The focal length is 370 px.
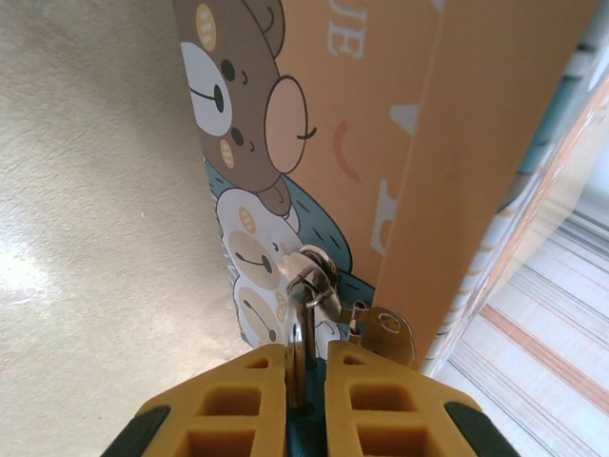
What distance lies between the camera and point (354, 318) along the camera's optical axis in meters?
0.091

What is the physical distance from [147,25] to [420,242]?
88 millimetres

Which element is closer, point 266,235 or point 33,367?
point 266,235

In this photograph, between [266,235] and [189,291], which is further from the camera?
[189,291]

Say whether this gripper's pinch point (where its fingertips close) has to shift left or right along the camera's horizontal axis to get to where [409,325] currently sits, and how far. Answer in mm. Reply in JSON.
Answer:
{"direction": "right", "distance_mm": 22}

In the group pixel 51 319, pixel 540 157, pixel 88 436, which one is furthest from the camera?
pixel 88 436

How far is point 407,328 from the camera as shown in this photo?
3.10 inches

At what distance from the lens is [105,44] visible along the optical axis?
0.303 ft

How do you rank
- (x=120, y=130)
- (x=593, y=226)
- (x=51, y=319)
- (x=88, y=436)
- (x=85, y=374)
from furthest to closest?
1. (x=593, y=226)
2. (x=88, y=436)
3. (x=85, y=374)
4. (x=51, y=319)
5. (x=120, y=130)

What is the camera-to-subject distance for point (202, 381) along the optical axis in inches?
2.85

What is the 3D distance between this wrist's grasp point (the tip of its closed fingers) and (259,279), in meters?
0.039

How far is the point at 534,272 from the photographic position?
70.5cm

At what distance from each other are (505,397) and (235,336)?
0.625 meters

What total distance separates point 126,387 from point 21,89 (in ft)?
0.456

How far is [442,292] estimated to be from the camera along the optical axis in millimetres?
68

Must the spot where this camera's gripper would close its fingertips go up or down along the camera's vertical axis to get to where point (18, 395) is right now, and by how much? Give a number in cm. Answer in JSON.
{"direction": "down", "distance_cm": 2.9}

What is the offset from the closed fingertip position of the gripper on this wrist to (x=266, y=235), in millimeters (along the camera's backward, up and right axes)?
(-13, 31, -11)

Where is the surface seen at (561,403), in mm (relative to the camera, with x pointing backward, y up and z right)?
(-604, -291, 430)

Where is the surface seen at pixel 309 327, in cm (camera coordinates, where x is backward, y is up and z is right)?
(-8.5, -2.3, 0.2)

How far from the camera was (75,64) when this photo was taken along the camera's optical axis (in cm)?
9.1

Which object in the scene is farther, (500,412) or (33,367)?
(500,412)

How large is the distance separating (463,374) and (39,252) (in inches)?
28.50

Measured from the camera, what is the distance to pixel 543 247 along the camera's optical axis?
71.9 cm

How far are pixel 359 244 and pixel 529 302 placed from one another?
0.748 metres

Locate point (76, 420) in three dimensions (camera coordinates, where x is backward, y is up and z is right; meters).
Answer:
(-0.164, -0.087, -0.100)

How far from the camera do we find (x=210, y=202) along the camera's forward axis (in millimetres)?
142
